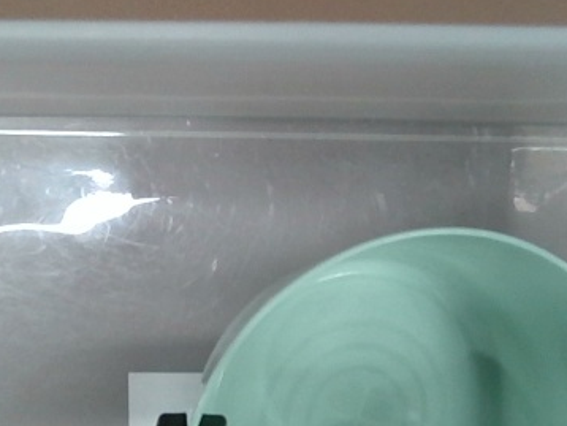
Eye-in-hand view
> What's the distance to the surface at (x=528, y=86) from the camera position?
roughly 167 mm
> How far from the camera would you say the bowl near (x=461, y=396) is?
roughly 202 mm
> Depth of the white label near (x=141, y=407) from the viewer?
roughly 223 mm
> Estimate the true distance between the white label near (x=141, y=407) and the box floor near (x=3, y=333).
roughly 58 mm
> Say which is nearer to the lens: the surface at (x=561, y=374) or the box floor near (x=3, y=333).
the surface at (x=561, y=374)
